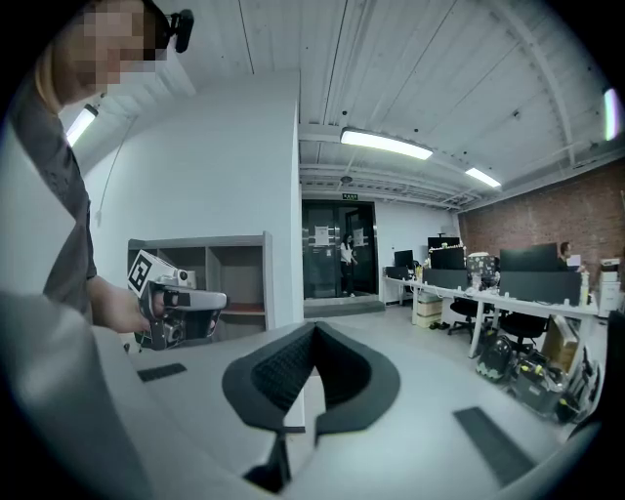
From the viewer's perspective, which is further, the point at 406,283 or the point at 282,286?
the point at 406,283

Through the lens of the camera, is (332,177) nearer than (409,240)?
Yes

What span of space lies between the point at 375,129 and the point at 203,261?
236.1 centimetres

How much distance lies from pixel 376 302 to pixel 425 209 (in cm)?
311.3

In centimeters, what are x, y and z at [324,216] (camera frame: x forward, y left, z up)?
(357.2, -24.1, 83.1)

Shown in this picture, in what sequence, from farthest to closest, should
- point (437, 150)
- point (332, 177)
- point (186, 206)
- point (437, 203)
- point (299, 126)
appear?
1. point (437, 203)
2. point (332, 177)
3. point (437, 150)
4. point (299, 126)
5. point (186, 206)

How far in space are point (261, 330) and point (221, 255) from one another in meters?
0.41

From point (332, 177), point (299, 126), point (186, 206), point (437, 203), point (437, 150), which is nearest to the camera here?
point (186, 206)

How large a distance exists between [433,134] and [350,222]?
2520 mm

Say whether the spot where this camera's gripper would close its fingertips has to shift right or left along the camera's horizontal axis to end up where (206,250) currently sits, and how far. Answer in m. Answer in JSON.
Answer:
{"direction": "left", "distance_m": 0.448}

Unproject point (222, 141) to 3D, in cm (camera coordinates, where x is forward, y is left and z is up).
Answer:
(73.0, 59.9, 70.4)

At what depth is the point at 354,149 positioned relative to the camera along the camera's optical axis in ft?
6.55

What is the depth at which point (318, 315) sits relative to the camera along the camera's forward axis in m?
3.03

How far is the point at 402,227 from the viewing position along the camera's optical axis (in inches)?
144.17

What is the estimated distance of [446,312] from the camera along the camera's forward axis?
211.1 cm

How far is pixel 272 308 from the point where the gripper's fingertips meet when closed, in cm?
53.5

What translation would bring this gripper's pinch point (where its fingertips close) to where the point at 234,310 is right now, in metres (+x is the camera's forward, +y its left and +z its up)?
(0.450, 0.333, -0.203)

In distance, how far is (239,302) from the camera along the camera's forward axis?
0.66m

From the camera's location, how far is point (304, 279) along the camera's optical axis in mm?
3432

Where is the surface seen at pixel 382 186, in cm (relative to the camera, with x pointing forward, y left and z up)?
(316.3, -159.9, 152.0)

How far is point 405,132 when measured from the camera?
152.6 centimetres

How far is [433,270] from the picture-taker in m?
1.86

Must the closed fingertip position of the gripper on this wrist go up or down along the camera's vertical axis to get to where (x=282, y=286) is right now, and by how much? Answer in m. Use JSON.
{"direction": "down", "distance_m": 0.128}

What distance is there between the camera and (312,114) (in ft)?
4.55

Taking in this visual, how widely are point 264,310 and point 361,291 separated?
10.962 ft

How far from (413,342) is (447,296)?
32.45 inches

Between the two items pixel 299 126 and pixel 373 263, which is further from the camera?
pixel 373 263
